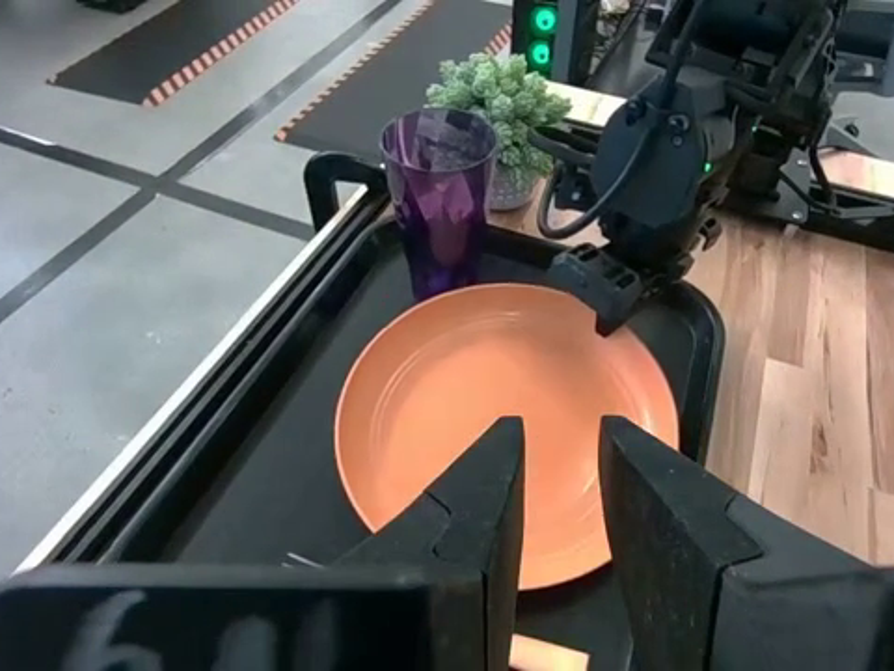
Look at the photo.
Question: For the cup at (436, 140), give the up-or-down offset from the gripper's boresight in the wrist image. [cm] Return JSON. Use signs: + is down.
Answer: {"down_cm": -4.1}

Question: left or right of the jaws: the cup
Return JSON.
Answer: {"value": "left"}

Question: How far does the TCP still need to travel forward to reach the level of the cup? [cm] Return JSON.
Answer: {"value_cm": 43.2}

